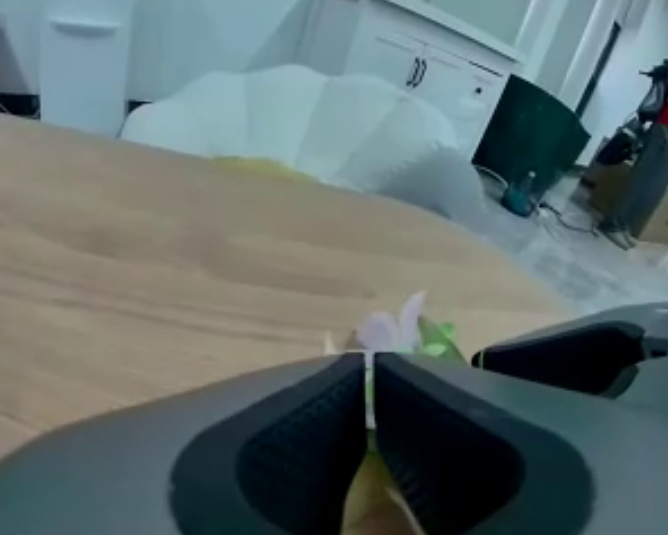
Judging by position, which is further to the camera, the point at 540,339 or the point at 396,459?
the point at 540,339

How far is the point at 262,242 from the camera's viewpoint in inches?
9.89

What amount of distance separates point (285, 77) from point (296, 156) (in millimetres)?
257

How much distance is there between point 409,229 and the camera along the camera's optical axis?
1.066ft

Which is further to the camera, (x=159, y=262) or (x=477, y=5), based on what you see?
(x=477, y=5)

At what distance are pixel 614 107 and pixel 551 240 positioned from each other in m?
2.891

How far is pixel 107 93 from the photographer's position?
0.946 meters

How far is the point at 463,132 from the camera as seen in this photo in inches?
61.27

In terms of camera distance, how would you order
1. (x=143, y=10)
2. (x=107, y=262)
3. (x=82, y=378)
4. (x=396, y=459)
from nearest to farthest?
(x=396, y=459), (x=82, y=378), (x=107, y=262), (x=143, y=10)

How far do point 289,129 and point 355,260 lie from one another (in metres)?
0.775

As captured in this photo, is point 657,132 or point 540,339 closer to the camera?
point 540,339

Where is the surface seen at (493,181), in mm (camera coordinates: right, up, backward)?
(1000, 513, -1954)

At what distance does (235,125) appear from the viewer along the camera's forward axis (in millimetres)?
866

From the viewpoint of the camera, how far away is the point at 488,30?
1.788 m

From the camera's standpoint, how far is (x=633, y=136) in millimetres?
1851

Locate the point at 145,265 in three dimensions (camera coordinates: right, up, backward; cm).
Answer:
(-11.6, -0.2, -20.2)

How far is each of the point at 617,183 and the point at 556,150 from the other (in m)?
0.973

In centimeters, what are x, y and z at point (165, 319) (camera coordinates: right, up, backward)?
(-9.0, -3.0, -18.0)

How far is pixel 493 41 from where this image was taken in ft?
4.006

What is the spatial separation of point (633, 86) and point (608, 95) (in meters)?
0.306

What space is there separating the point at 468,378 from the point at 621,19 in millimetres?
4548

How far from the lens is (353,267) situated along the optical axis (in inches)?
10.14

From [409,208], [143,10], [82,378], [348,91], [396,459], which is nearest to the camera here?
[396,459]
